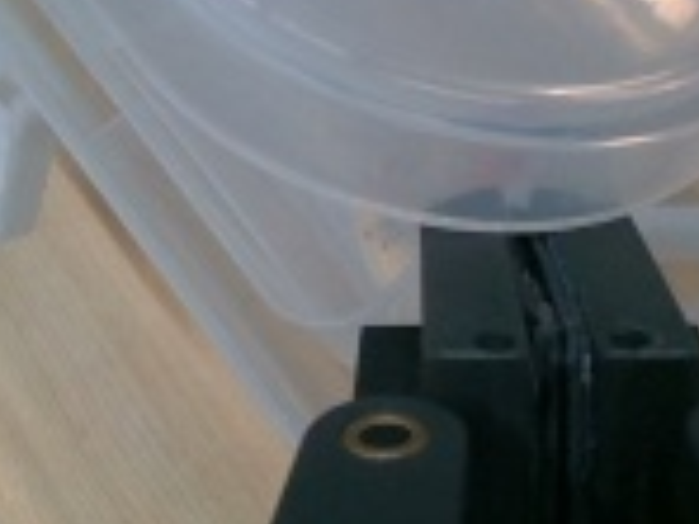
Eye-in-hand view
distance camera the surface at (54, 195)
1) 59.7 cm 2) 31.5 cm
2
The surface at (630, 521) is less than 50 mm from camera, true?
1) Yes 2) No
2
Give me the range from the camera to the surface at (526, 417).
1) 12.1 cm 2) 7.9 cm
2
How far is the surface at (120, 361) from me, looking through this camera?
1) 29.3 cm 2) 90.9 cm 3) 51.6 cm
1
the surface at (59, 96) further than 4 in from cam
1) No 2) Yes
2
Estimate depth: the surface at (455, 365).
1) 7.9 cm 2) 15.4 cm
1
